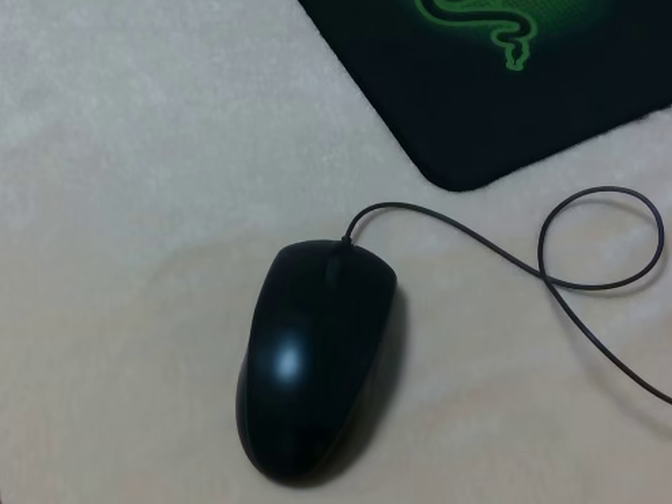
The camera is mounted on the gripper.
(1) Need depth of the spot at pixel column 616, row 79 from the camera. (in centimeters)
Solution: 46.7cm
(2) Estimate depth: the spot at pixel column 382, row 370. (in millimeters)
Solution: 369mm
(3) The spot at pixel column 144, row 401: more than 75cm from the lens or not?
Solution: no
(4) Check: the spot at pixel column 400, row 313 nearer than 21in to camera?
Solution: yes
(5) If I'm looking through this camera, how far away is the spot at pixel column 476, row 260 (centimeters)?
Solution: 40.2cm
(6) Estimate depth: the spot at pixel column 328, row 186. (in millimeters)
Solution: 421mm
